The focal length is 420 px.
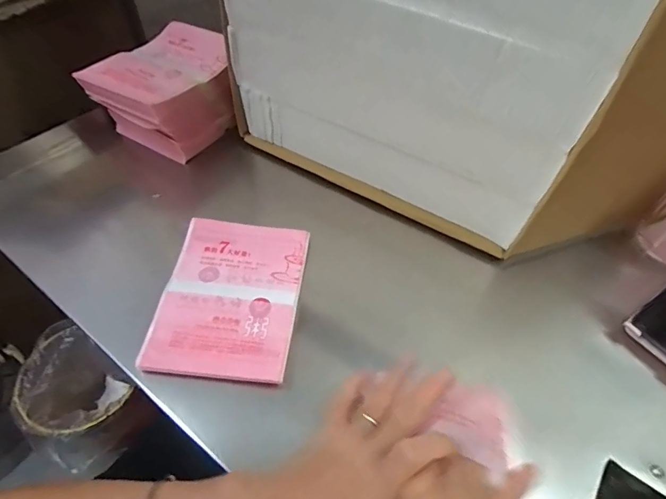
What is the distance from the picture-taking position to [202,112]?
503 millimetres

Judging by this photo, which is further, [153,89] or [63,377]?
[63,377]

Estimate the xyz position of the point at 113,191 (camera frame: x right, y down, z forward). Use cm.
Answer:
(-31.4, -8.3, 59.9)

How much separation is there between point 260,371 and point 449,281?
270 millimetres

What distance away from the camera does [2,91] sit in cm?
55.4

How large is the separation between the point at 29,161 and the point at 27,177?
0.03 m

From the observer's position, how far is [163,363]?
353mm

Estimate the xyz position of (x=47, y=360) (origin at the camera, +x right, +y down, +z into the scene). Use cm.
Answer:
(-54.9, 21.4, 80.5)

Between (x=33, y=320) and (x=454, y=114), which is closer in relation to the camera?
(x=454, y=114)

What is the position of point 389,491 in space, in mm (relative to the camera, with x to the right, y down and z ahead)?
(34, 147, 255)

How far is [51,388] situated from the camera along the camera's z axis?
787mm

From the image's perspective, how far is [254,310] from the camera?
384mm

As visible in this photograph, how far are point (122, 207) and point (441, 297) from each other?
18.70 inches

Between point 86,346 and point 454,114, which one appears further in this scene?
point 86,346

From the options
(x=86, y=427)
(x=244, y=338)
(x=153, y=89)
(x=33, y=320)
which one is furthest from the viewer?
(x=33, y=320)

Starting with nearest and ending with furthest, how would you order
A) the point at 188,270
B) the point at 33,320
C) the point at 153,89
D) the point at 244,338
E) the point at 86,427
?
the point at 244,338, the point at 188,270, the point at 153,89, the point at 86,427, the point at 33,320

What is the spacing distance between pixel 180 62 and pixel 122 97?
9.2 cm

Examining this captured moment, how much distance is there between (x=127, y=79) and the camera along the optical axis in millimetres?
471

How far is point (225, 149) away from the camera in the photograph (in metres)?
0.54

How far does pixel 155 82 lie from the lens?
0.48 metres

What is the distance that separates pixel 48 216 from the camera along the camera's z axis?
22.82 inches

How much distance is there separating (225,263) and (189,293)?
0.158ft

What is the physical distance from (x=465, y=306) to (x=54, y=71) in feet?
1.99
